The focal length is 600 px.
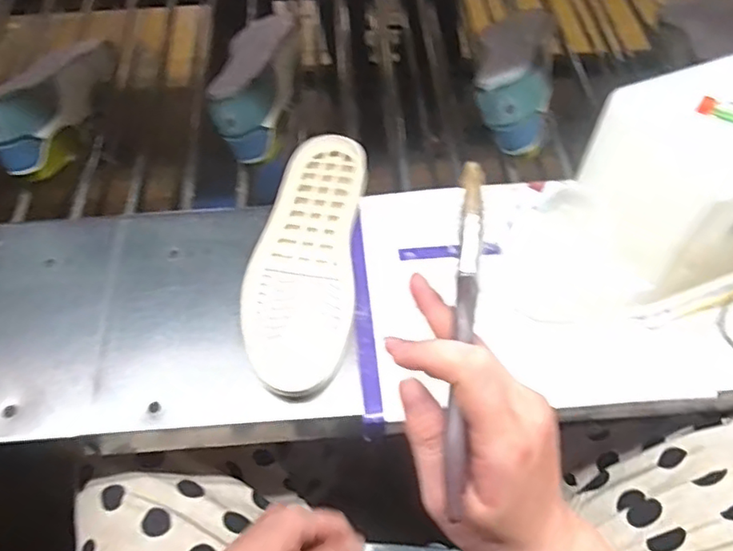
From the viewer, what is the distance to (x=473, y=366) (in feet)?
0.88

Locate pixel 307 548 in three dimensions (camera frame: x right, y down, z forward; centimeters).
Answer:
(-4.6, 21.2, 46.6)

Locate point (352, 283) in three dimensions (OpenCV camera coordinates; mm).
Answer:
(-13, 8, 564)

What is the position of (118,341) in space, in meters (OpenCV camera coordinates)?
(-0.225, 0.060, 0.542)

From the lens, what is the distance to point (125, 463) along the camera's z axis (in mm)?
575

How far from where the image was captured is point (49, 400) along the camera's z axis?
0.51 metres

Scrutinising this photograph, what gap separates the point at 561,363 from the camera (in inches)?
21.02

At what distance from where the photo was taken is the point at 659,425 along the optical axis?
609 mm

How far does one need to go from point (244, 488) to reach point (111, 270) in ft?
0.82

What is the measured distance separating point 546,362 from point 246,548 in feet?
0.97

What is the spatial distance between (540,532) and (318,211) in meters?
0.39

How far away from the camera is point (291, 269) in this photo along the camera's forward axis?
0.58 metres

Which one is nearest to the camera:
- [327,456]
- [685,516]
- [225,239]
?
[685,516]

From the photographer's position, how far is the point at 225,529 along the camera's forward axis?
1.766 feet

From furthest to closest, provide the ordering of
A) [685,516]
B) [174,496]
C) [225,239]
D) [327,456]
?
[327,456], [225,239], [174,496], [685,516]

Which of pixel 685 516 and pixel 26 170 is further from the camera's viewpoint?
pixel 26 170

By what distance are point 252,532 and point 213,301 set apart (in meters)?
0.21

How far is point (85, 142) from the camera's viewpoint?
75.8 centimetres

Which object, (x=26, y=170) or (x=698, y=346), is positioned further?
(x=26, y=170)

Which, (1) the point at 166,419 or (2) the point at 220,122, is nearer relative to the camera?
(1) the point at 166,419

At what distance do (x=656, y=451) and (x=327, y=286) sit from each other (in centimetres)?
34.7

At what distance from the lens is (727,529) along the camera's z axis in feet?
1.55

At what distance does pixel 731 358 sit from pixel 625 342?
9.0 centimetres
